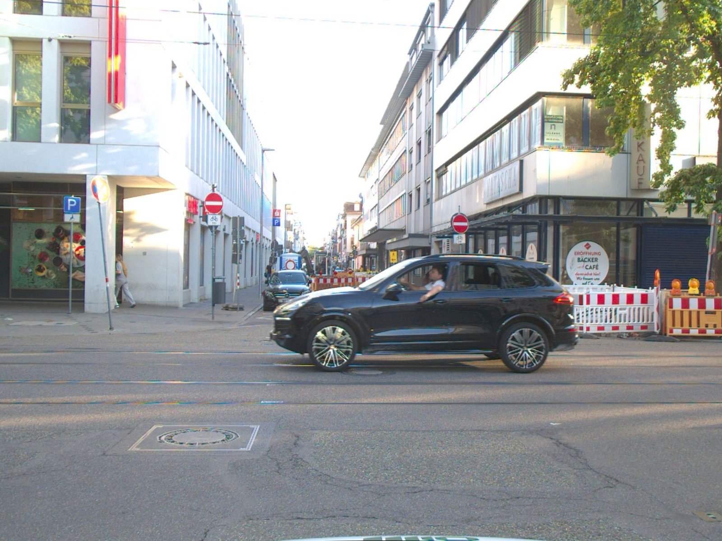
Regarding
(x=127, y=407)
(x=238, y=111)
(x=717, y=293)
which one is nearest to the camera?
(x=127, y=407)

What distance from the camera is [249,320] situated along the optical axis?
21.7 metres

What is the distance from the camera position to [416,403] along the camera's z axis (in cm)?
834

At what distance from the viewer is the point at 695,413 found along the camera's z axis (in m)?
7.81

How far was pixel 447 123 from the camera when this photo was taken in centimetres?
3863

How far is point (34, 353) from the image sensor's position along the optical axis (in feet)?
40.7

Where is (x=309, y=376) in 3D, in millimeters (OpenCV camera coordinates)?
(-715, 1400, 10117)

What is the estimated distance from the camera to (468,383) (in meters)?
9.77

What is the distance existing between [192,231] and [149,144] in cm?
769

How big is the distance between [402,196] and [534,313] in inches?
1887

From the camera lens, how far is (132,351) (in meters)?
12.8

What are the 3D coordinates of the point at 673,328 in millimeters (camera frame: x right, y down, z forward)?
(7427, 1312, 17081)

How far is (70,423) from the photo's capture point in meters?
7.01

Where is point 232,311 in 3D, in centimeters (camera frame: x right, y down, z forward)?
(-432, 132, 2475)

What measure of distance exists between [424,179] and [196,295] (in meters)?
20.9

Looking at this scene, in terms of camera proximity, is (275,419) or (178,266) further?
(178,266)

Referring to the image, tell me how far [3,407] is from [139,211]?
17.6 metres

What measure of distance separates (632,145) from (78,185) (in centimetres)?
1806

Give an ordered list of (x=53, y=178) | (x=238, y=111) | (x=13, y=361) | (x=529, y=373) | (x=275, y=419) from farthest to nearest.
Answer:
(x=238, y=111)
(x=53, y=178)
(x=13, y=361)
(x=529, y=373)
(x=275, y=419)

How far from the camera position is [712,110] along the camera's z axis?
1904 centimetres

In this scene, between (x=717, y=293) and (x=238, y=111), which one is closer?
(x=717, y=293)

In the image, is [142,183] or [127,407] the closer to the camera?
[127,407]

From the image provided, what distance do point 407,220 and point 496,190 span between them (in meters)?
27.1
